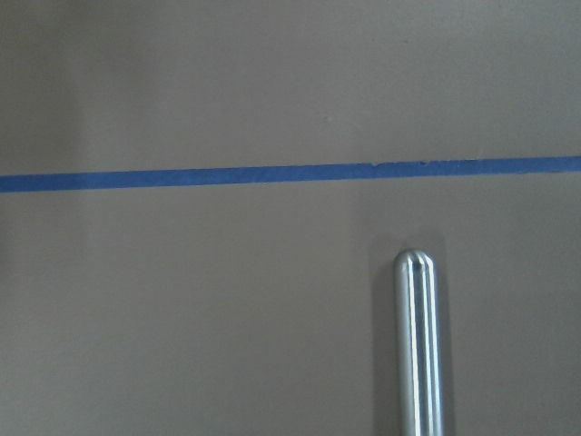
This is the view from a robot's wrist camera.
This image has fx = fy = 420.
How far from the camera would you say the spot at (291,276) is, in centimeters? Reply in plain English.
Approximately 25.6 centimeters.

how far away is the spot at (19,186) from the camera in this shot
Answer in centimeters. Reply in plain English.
It's roughly 24.5 centimeters from the lens.

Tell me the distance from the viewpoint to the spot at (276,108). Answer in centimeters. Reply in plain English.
Estimated at 25.9 centimeters.

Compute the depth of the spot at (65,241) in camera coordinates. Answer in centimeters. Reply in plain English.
24.6 centimeters.

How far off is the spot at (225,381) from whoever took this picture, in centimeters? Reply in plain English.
The spot at (225,381) sits about 25.1 centimeters away.

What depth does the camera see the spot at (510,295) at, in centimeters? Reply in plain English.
Maybe 26.7 centimeters.

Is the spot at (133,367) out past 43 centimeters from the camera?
No

